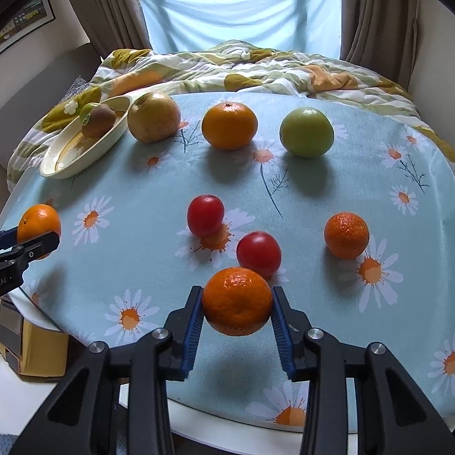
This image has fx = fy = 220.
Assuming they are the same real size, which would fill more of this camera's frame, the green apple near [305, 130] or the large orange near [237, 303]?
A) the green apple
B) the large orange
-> B) the large orange
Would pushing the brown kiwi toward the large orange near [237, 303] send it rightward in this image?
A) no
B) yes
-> B) yes
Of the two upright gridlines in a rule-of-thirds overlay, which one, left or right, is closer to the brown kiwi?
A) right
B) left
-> B) left
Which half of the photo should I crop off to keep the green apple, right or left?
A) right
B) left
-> B) left
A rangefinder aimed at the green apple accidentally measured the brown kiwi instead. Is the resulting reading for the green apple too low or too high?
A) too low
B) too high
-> B) too high
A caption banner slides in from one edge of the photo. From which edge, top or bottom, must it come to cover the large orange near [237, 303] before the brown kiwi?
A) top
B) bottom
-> B) bottom
